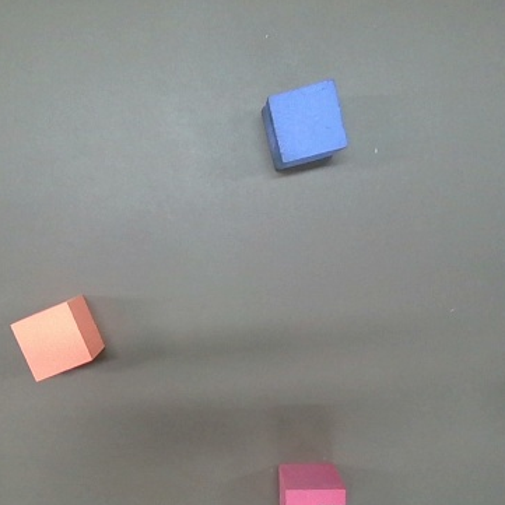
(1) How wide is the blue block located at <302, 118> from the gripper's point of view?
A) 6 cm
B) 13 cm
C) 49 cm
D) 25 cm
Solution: A
